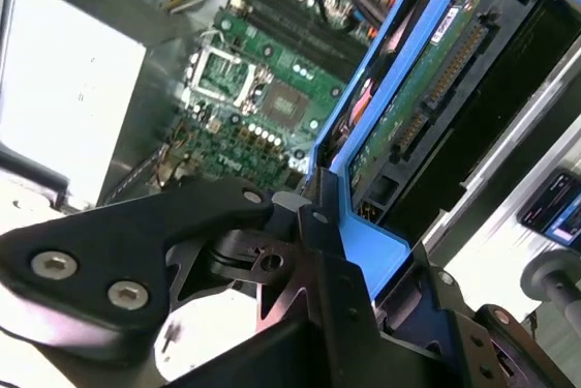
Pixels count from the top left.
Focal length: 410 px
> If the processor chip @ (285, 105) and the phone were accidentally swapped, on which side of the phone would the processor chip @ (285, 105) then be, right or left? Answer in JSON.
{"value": "right"}
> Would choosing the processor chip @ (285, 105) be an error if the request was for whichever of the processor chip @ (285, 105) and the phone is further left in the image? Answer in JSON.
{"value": "no"}
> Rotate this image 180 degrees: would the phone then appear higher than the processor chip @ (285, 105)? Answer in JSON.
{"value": "yes"}
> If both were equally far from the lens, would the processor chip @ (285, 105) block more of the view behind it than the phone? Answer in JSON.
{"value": "no"}
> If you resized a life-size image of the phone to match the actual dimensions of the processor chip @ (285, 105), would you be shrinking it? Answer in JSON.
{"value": "yes"}
